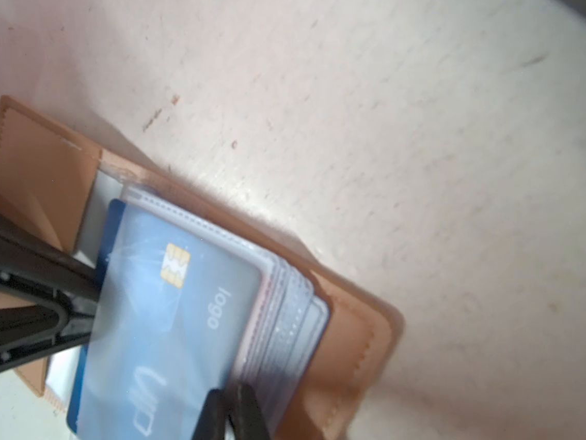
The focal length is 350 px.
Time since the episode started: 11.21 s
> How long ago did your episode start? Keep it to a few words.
11.21 s ago
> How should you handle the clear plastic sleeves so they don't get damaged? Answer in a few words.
Grip gently, without creasing them
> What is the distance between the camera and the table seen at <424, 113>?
8.0 centimeters
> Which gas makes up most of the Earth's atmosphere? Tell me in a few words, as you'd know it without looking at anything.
Nitrogen
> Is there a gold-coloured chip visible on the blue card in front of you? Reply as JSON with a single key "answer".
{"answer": "yes"}
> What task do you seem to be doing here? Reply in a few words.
Handling a card holder
